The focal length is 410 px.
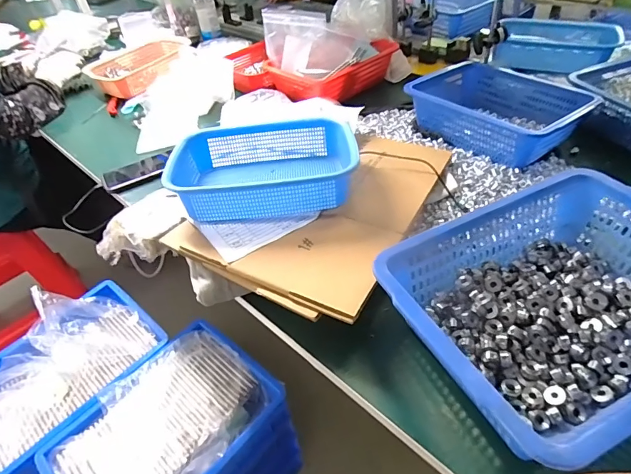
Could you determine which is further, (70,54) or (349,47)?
(70,54)

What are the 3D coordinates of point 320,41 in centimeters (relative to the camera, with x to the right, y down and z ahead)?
(1.1, -46.1, 95.9)

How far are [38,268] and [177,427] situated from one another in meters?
0.816

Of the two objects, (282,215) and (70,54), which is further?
(70,54)

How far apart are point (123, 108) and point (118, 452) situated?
82.4 cm

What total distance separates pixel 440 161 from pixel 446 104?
141 millimetres

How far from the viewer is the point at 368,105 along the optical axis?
3.770 ft

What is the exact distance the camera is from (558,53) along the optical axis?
3.230 ft

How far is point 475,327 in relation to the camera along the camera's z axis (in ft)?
1.589

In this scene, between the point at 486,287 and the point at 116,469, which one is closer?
the point at 486,287

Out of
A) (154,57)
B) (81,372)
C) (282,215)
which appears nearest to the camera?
(282,215)

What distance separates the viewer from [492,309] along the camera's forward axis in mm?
490

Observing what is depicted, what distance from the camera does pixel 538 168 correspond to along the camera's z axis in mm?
751

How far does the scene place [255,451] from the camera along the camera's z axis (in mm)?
822

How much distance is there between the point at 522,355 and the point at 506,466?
0.117m

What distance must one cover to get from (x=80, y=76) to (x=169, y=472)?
1.090m

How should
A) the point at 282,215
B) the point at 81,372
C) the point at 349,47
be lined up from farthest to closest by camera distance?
1. the point at 349,47
2. the point at 81,372
3. the point at 282,215

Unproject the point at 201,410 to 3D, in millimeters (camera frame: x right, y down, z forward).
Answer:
(-231, 353, 824)

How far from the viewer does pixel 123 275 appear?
1325mm

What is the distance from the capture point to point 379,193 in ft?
2.064

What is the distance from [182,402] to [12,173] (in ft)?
2.587

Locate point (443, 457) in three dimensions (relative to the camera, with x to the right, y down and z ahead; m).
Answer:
(0.136, 0.235, 0.432)

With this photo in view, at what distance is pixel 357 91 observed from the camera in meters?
1.079
